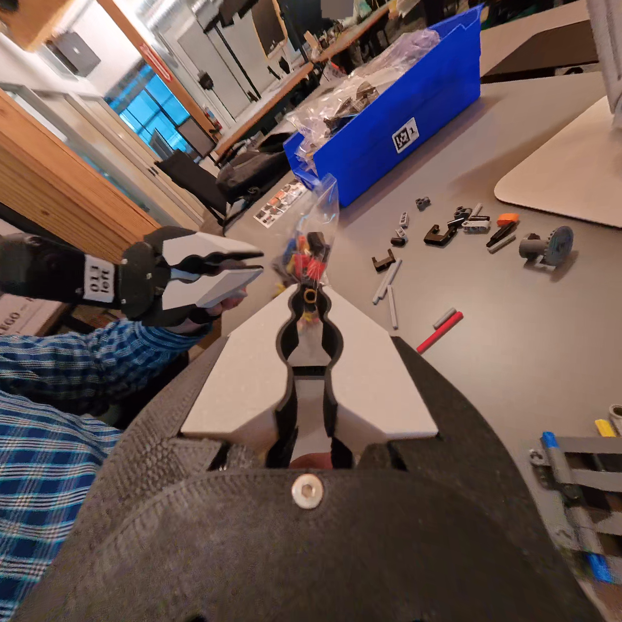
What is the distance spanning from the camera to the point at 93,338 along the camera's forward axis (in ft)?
1.30

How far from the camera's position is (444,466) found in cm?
5.7

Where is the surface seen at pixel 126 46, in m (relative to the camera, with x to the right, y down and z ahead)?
(-3.226, -4.611, 4.555)

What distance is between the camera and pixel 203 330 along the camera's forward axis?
1.177 feet

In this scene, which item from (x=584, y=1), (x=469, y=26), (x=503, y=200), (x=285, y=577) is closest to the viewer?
(x=285, y=577)

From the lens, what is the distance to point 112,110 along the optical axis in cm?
477.6

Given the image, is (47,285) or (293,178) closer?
(47,285)

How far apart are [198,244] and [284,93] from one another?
1.84 m

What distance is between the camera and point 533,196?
0.796 ft

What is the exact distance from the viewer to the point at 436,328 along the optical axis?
0.22 metres

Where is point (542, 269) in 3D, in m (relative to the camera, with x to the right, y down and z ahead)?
(0.180, -0.032, 0.203)

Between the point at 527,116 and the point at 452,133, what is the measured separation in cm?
9.4

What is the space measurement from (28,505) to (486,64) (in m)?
0.81

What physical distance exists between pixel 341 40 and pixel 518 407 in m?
5.08

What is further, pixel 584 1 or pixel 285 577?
pixel 584 1

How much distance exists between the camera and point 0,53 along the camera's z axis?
294.9cm

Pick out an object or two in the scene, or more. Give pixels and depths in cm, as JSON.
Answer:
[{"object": "part-built model", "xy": [572, 471], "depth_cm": 12.8}, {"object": "grey table", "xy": [504, 336], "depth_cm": 19.0}]

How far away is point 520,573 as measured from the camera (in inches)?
1.59
